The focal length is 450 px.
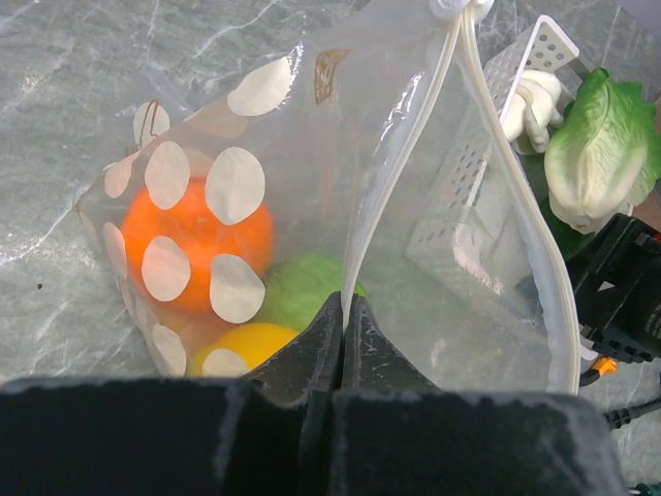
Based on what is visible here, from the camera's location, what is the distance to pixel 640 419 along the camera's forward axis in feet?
1.839

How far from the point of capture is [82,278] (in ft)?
1.011

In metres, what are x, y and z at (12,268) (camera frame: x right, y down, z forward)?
(-0.197, 0.013, 0.293)

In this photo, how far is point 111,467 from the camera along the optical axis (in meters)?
0.032

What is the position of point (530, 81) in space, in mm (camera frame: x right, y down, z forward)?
(207, -172, 442)

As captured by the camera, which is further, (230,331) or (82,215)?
(82,215)

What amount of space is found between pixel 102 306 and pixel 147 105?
0.145 meters

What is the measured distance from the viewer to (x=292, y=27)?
1.314 ft

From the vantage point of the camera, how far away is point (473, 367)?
438mm

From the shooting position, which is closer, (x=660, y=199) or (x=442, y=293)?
(x=442, y=293)

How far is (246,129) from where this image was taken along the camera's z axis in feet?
0.619

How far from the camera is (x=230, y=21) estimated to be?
1.231ft

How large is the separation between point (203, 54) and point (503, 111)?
26.1cm

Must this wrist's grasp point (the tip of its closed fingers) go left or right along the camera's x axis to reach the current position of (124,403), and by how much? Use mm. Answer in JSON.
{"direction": "left", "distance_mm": 23}

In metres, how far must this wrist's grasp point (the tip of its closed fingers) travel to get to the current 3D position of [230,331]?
0.077

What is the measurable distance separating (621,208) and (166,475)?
45.3cm

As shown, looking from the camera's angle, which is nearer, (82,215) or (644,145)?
(82,215)

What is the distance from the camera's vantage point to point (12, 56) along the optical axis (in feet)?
1.009

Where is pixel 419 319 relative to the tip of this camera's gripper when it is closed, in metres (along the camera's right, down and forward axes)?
(0.078, 0.050, 0.270)

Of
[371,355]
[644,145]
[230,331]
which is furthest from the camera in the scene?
[644,145]

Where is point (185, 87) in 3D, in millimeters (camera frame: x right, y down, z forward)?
(-110, -123, 353)

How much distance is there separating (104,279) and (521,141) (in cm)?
40.6

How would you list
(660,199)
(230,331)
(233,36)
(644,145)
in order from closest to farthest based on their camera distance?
(230,331), (233,36), (644,145), (660,199)

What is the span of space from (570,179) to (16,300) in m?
0.433

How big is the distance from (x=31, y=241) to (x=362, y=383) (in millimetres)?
297

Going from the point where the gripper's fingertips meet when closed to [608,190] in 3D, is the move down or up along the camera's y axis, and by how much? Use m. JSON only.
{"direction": "up", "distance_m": 0.070}

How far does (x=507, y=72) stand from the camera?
420 millimetres
